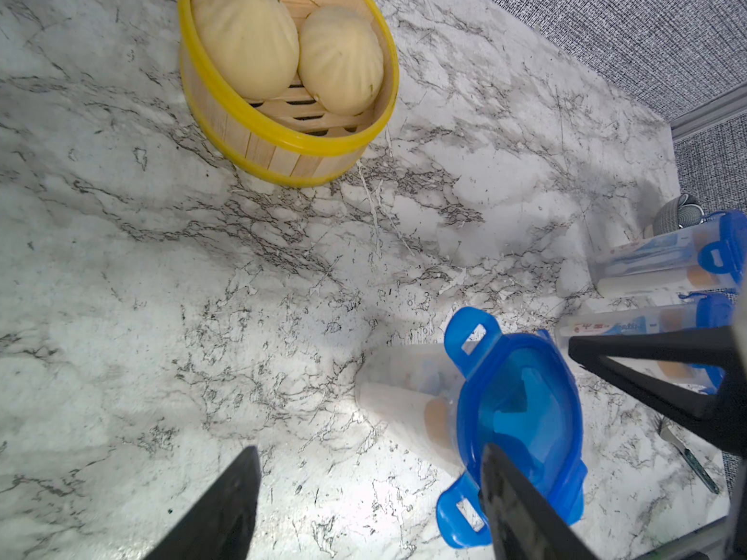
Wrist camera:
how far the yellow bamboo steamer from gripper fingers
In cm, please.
approx. 19.0 centimeters
